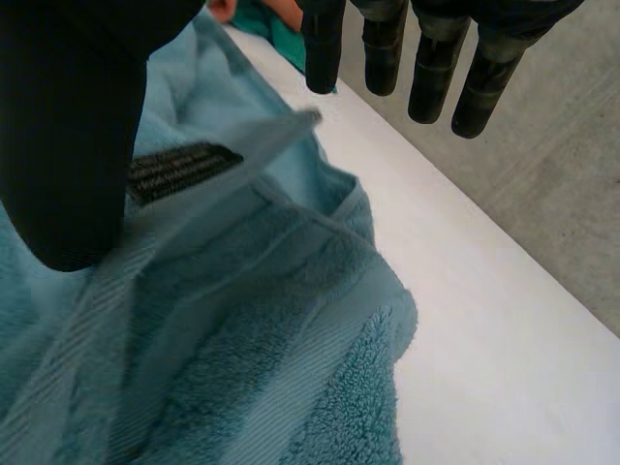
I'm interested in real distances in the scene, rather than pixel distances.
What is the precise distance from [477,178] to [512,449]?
47.9 centimetres

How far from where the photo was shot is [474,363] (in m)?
0.288

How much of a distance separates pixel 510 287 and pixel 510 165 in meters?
0.246

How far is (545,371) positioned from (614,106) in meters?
0.396

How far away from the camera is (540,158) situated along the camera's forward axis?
574 mm

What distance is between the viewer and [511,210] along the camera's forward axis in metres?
0.606

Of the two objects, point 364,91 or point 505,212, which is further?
point 364,91

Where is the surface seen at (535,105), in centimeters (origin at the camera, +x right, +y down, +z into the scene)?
(34.4, -18.7, 56.9)

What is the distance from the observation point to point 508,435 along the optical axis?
0.249 m

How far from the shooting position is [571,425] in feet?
0.976

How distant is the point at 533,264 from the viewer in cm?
56.8

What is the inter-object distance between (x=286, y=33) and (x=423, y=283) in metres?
0.499

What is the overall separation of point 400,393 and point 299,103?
402 millimetres

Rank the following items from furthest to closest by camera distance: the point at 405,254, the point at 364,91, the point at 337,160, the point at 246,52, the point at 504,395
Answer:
the point at 364,91
the point at 246,52
the point at 337,160
the point at 405,254
the point at 504,395

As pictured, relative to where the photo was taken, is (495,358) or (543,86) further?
(543,86)

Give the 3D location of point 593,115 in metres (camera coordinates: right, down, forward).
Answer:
(0.400, -0.159, 0.527)

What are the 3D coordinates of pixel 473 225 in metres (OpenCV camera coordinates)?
(0.238, -0.006, 0.543)

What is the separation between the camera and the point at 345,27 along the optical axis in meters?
0.756

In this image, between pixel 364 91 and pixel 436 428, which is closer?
pixel 436 428

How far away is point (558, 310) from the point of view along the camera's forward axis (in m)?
0.480

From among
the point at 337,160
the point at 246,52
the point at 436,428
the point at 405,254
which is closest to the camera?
the point at 436,428

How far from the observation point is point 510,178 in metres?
0.603

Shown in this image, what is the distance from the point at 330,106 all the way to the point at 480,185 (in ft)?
0.924
